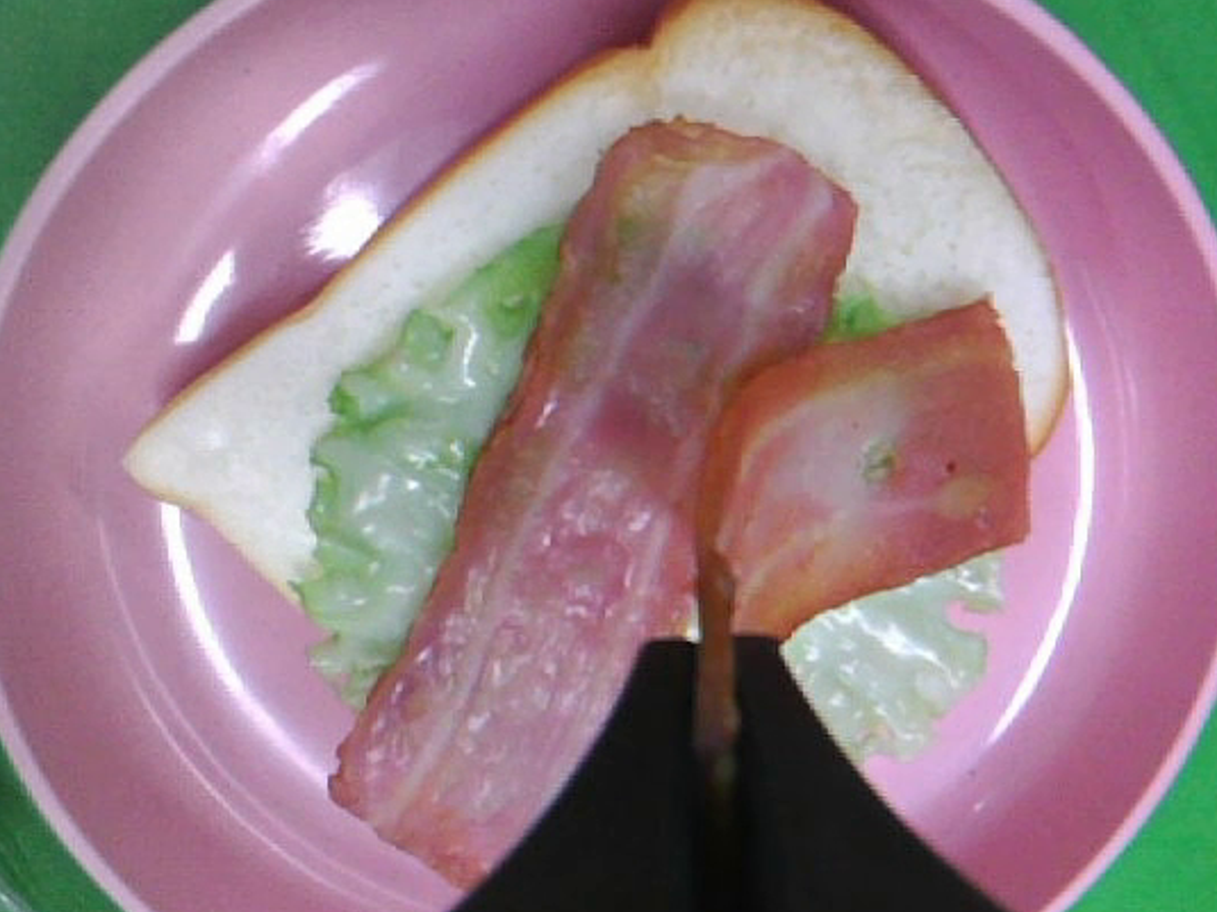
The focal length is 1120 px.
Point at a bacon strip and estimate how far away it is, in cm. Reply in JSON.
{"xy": [708, 244], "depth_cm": 17.0}
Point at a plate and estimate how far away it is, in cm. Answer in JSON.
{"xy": [167, 722], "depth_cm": 19.6}
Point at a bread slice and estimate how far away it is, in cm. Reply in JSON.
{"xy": [747, 57], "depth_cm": 16.9}
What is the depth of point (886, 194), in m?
0.175
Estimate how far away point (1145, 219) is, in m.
0.183
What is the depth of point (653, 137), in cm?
16.7
